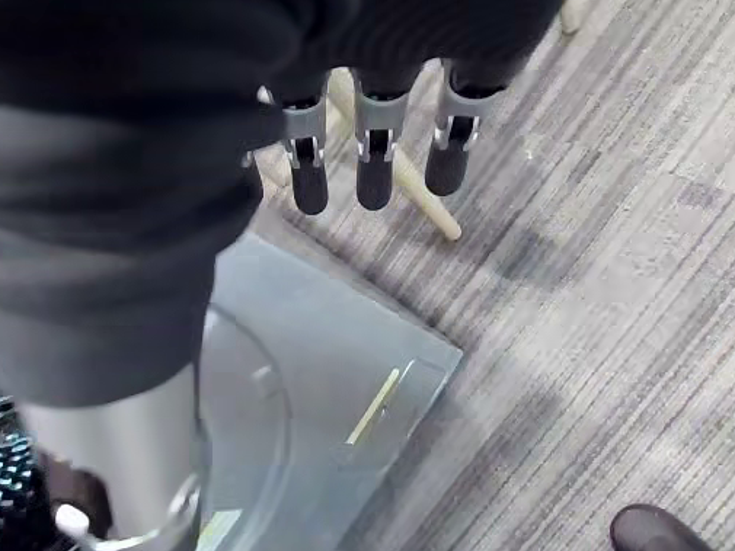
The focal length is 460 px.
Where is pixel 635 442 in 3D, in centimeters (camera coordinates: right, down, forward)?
(25.8, 16.4, 48.8)

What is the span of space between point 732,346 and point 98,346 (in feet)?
1.869

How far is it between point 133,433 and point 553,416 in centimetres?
52.0

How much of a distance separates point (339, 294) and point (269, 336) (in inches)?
2.48

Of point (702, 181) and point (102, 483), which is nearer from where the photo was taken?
point (102, 483)

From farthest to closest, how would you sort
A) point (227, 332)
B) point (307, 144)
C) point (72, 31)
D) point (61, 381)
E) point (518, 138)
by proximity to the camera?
1. point (518, 138)
2. point (227, 332)
3. point (307, 144)
4. point (61, 381)
5. point (72, 31)

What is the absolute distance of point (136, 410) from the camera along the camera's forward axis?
0.067 meters

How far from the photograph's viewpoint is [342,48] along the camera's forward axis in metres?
0.083

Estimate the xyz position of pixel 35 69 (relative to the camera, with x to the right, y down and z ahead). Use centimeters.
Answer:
(-3.1, -2.0, 4.0)

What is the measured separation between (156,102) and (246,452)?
1.092 ft

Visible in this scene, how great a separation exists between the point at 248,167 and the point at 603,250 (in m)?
0.554

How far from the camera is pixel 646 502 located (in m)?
0.469

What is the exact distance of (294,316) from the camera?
0.318 m

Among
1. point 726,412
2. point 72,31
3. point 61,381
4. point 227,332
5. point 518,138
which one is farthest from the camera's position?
point 518,138

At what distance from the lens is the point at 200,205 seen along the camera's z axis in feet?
0.192

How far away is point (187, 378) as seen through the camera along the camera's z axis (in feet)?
0.237

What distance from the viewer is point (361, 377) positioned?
40.1 centimetres

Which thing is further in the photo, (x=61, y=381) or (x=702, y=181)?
(x=702, y=181)

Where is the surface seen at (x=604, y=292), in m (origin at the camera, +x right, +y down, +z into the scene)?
(0.252, 0.019, 0.535)

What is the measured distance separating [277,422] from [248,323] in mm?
99

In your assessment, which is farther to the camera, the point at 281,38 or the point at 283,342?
the point at 283,342

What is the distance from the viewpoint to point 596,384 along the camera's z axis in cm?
51.3

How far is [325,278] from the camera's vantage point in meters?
0.325
